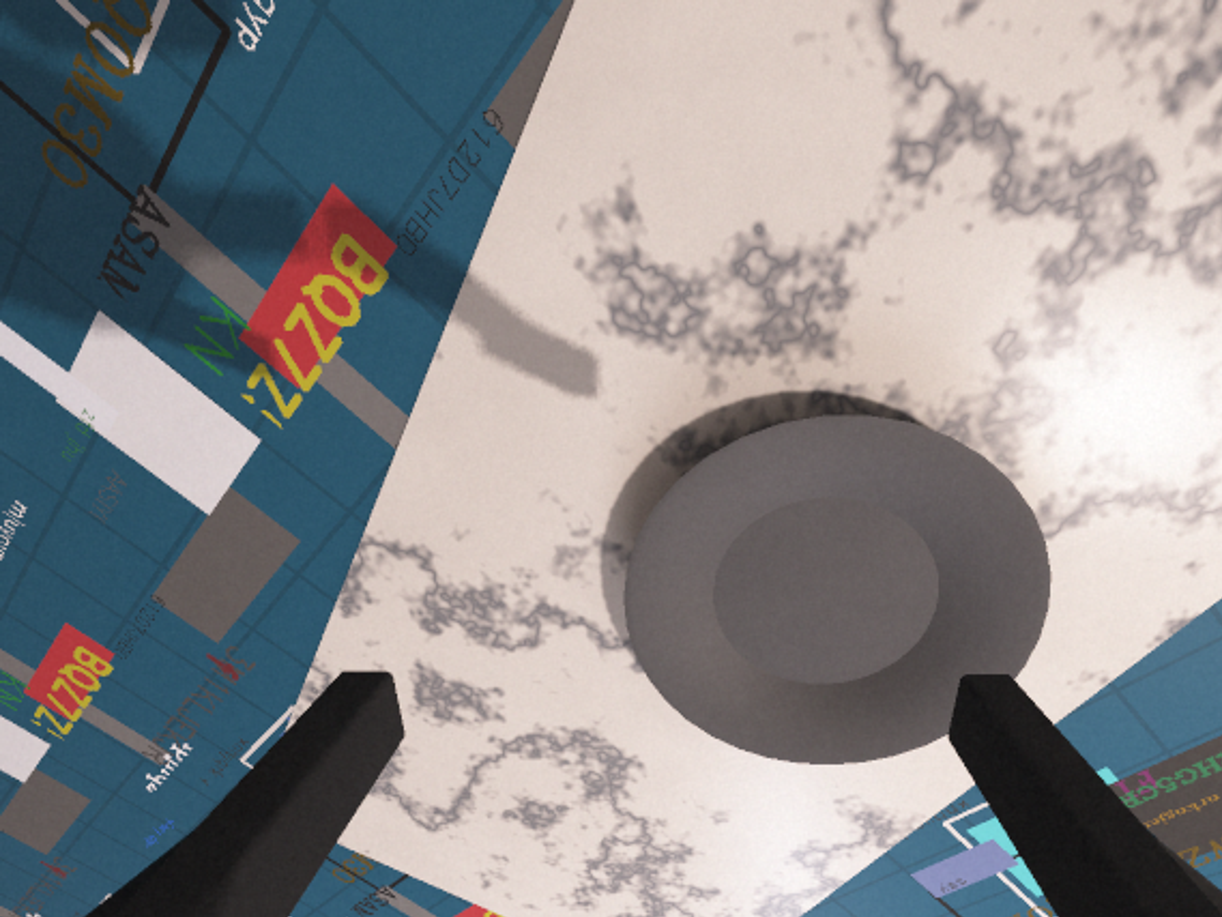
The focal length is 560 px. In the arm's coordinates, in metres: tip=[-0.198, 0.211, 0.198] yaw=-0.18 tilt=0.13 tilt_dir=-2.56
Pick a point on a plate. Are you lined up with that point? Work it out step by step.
Plate: at (834, 587)
Going straight down, the gripper lands at: (710, 470)
Offset right in the picture ≈ 0.051 m
Offset up in the picture ≈ -0.053 m
Picture right, in the arm's axes = (cos(yaw), sin(yaw)) = (cos(-0.18), sin(-0.18)) = (0.984, -0.179)
Picture up, in the arm's axes = (-sin(yaw), cos(yaw)) = (0.179, 0.984)
Move = offset right · picture right + offset up · picture up = 0.051 · (0.984, -0.179) + (-0.053) · (0.179, 0.984) = (0.041, -0.061) m
New position = tip + move = (-0.198, 0.211) + (0.041, -0.061) = (-0.157, 0.150) m
Distance to move = √(0.041² + (-0.061)²) = 0.073 m
Lined up (within 0.02 m)? 0.073 ≥ 0.02, so no
